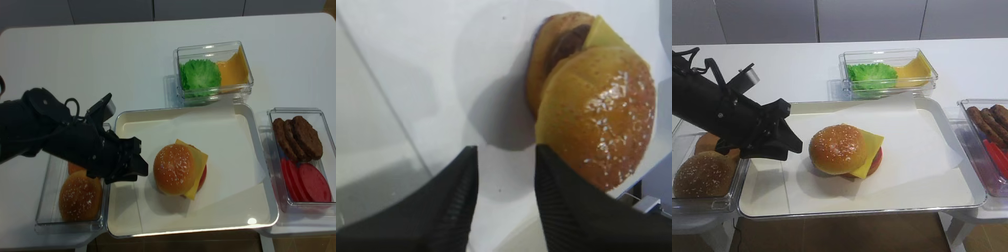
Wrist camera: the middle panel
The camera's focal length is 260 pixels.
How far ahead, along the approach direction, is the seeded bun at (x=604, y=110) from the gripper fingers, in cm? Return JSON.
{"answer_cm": 1.5}
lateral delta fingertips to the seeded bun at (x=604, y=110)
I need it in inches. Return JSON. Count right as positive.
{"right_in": 1.9}
